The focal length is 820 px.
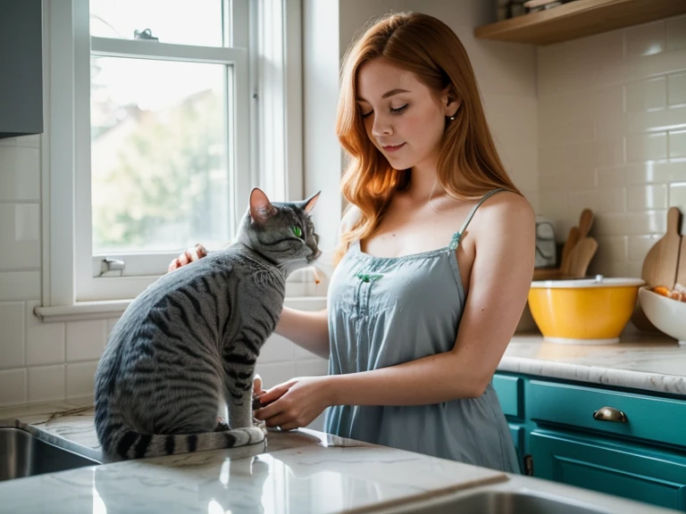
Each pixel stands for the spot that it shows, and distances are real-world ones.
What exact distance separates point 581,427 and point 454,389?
635 mm

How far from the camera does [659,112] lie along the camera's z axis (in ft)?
8.44

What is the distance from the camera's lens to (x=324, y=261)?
2.07 m

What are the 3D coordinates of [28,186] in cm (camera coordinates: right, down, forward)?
(-78, -17, 204)

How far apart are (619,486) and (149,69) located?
173cm

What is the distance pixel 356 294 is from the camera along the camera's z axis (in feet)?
5.68

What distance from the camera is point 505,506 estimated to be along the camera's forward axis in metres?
1.03

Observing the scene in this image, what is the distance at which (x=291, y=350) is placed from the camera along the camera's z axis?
8.02 ft

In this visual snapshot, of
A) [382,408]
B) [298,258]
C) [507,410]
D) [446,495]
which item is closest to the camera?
[446,495]

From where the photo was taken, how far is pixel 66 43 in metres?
2.15

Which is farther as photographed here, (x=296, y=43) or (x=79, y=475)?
(x=296, y=43)

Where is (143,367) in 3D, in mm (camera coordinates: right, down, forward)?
(-291, 161, 1199)

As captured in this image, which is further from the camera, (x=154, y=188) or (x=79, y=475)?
(x=154, y=188)

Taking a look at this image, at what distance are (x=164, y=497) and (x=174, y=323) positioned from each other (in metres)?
0.31

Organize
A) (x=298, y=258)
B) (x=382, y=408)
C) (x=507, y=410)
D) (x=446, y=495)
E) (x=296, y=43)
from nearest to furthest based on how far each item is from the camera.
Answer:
(x=446, y=495), (x=298, y=258), (x=382, y=408), (x=507, y=410), (x=296, y=43)

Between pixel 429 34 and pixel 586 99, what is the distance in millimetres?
1261

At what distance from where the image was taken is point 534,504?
3.29 feet

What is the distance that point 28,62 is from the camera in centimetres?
167

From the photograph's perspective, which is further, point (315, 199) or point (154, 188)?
point (154, 188)

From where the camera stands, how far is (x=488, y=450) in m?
1.65

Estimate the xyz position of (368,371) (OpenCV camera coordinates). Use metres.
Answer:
(0.05, 0.22, 1.58)

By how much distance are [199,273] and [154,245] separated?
123 cm

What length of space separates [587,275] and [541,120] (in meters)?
0.59
